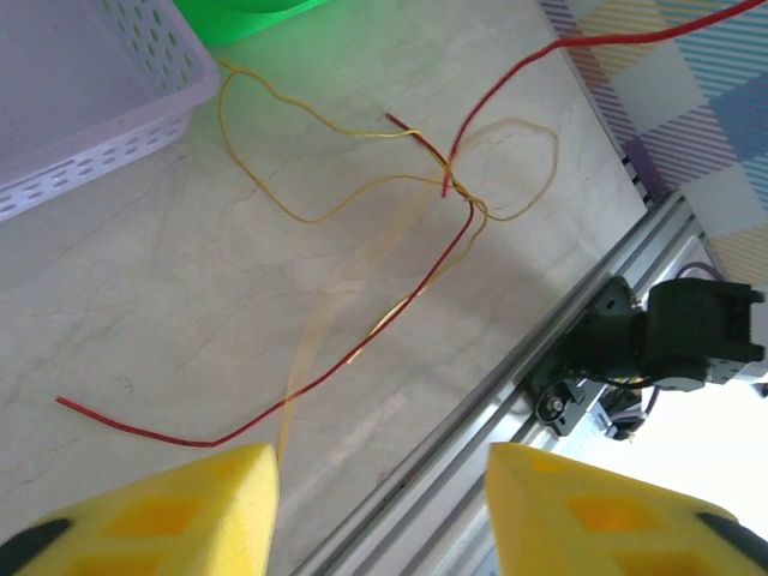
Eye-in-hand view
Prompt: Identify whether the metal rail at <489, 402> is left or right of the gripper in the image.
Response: right

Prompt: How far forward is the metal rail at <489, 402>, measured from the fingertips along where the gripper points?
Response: about 26.4cm

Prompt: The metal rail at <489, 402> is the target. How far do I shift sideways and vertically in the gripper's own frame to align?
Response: 9.9cm right and 20.1cm down

